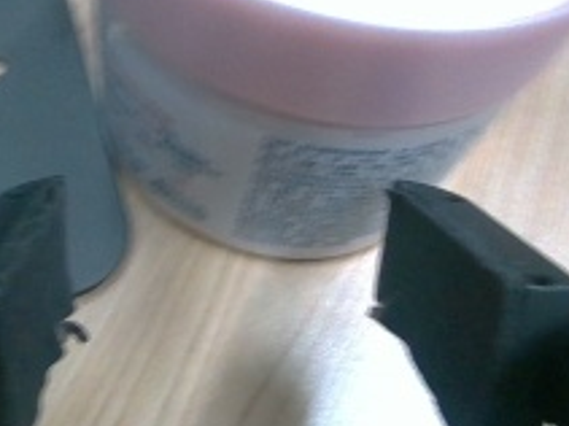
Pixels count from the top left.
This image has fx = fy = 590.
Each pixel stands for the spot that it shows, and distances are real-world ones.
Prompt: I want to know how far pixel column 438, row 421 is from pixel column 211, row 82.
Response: Approximately 0.084 meters.

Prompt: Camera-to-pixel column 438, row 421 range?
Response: Approximately 0.129 meters.

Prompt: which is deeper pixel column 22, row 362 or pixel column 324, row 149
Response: Pixel column 324, row 149.

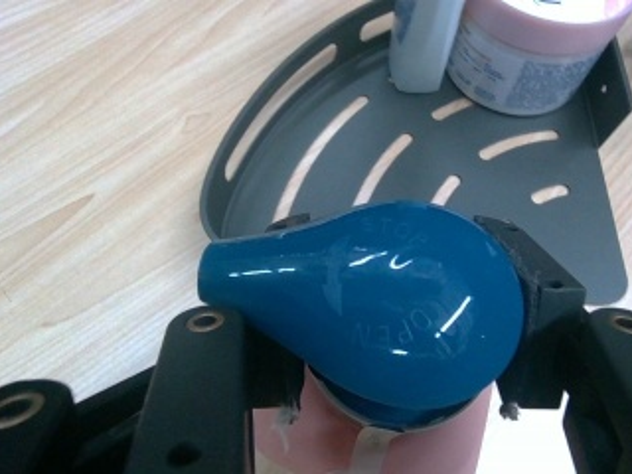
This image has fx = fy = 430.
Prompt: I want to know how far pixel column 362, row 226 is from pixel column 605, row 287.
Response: Approximately 0.202 meters.

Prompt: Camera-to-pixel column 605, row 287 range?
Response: Approximately 0.216 meters.

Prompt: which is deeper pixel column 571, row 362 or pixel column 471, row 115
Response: Pixel column 471, row 115.

